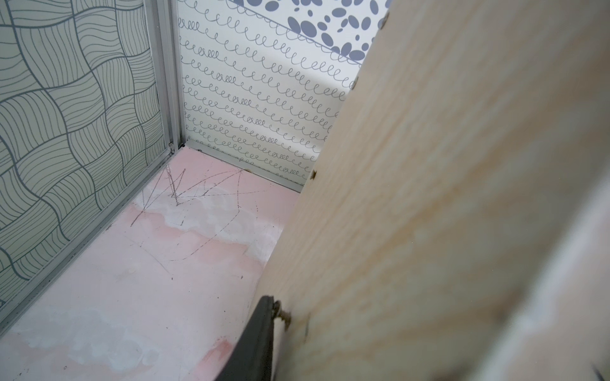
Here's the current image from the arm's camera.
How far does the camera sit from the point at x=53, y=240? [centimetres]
30.2
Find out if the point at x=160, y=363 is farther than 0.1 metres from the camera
Yes.
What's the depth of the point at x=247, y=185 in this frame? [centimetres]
44.8
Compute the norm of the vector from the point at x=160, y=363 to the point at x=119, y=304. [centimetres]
8.7
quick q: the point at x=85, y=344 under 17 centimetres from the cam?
No.
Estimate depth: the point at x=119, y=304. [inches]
10.6
